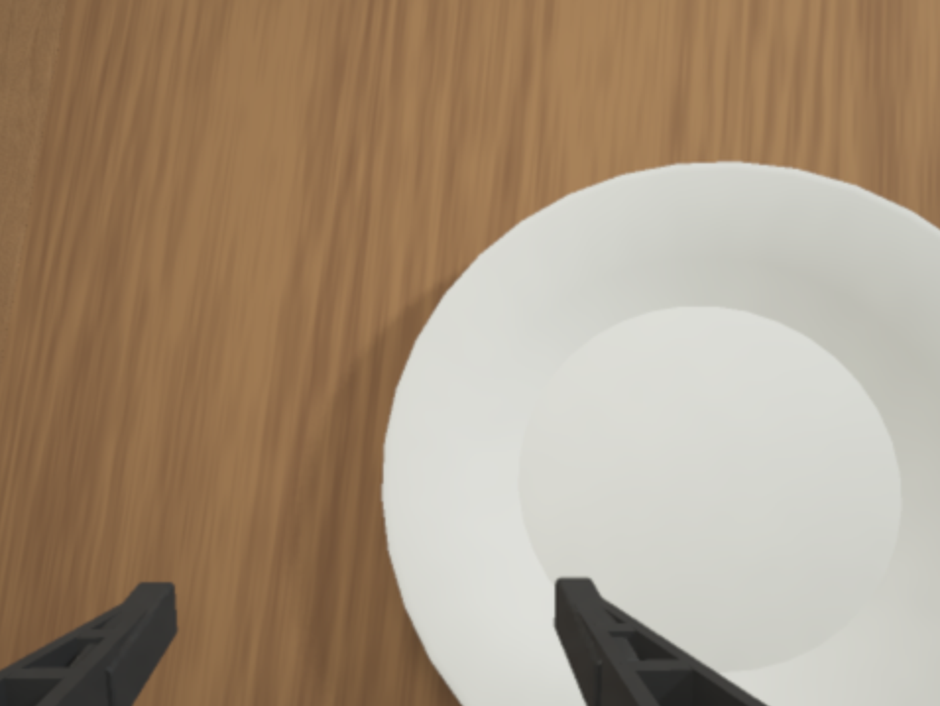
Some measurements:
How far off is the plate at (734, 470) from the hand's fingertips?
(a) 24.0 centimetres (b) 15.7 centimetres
b
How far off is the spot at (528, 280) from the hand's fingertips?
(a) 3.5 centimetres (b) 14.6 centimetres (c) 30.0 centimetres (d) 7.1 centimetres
b
